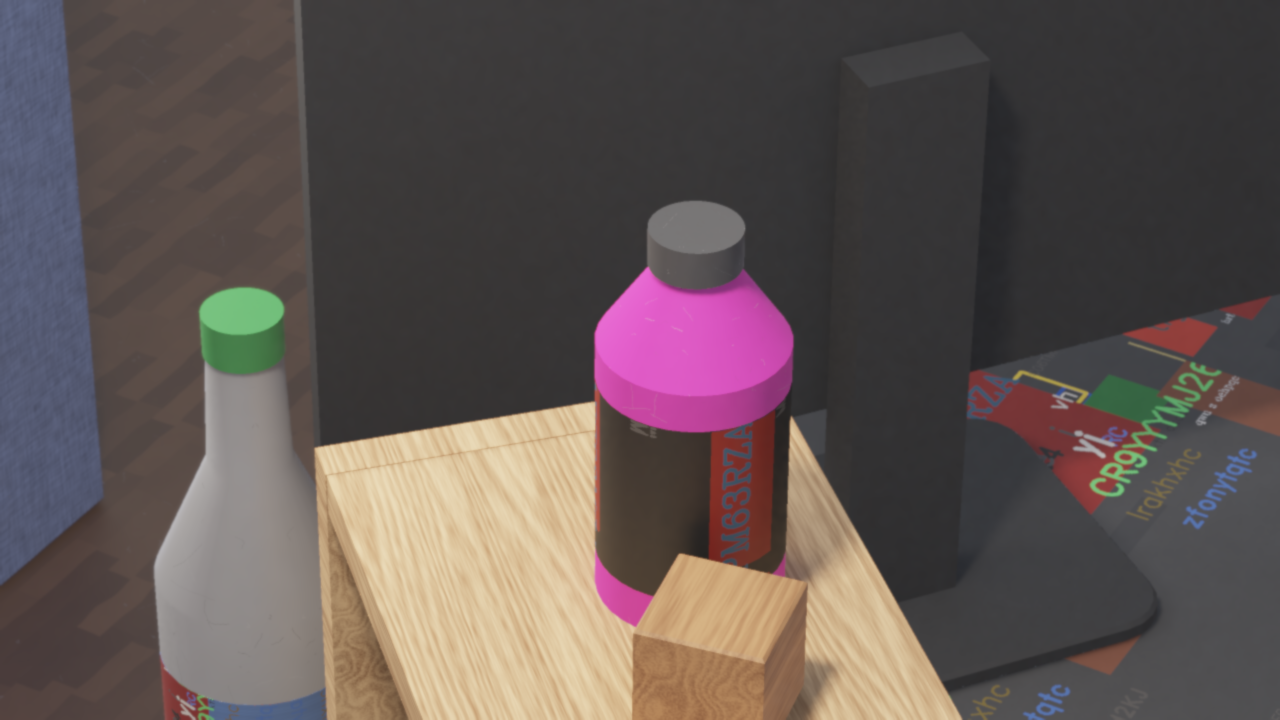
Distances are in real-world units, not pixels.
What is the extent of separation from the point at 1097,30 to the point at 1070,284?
127mm

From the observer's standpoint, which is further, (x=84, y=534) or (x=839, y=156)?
(x=84, y=534)

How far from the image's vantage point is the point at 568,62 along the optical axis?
1600 mm

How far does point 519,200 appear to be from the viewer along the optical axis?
1.626 metres

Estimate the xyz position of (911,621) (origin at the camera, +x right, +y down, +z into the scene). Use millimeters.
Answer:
(119, 114, 1786)

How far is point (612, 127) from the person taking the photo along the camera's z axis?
1626mm

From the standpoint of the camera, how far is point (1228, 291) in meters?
1.816

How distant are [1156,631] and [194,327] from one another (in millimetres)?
1803

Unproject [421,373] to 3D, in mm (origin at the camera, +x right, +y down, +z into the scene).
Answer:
(-89, 5, 1653)

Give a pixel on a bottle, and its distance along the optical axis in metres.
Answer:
(690,413), 1.257 metres

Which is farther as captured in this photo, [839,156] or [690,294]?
[839,156]

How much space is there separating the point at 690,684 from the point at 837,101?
0.472 metres

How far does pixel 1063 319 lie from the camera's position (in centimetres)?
178.4

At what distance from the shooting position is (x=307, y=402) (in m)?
3.399

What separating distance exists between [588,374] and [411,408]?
0.079 metres

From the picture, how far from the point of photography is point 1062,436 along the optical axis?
1.918 m

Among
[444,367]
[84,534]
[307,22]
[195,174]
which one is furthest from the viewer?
[195,174]

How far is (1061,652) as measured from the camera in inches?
69.93

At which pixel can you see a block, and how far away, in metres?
(720, 645), 1.237 metres
